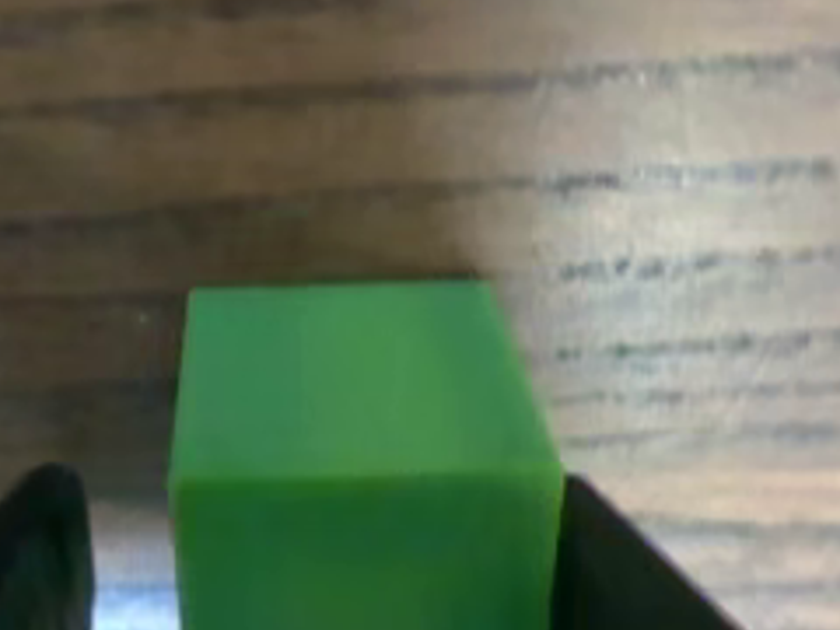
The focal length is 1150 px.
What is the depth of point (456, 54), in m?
0.095
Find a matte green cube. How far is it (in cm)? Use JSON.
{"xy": [365, 477], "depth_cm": 7.9}
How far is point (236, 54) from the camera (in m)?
0.093
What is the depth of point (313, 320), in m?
0.096
